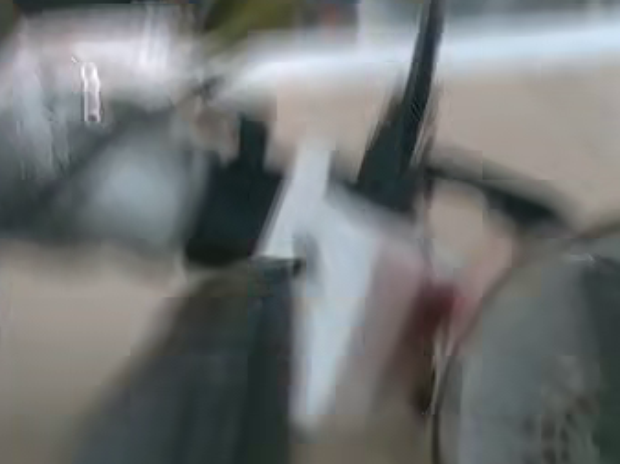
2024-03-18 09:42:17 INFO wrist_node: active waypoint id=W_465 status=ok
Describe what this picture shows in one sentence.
A very blurry close-up shows dark, grey and white shapes with a reddish patch against a beige background.
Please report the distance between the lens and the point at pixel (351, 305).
171 millimetres
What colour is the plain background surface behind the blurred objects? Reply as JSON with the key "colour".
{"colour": "beige"}
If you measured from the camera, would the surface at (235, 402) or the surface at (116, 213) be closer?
the surface at (235, 402)
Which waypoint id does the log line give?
The log line gives the waypoint id W_465.
